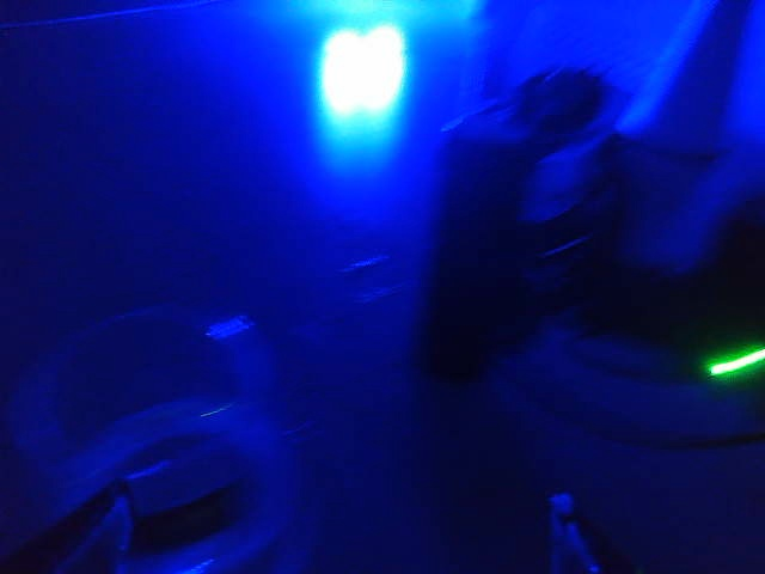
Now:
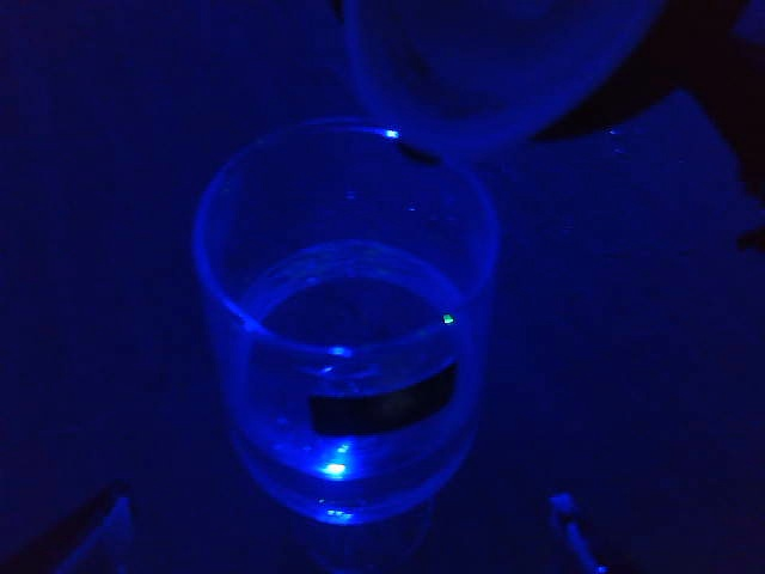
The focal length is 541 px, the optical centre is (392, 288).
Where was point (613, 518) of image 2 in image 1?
out of view
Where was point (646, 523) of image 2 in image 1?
out of view
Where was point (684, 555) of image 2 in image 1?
out of view
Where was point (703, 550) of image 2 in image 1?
out of view
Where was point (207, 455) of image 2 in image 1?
out of view
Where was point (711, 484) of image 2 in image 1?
out of view
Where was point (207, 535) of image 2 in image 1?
out of view
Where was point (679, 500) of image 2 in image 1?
out of view
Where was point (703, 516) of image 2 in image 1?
out of view
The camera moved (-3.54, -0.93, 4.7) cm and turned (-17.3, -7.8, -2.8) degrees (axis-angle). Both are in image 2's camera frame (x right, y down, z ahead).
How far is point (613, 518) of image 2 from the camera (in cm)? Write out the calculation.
Same point in image 1: out of view, so can't triangulate
Estimated depth: about 28.7 cm
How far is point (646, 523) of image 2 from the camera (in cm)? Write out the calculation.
Same point in image 1: out of view, so can't triangulate
Estimated depth: about 28.5 cm
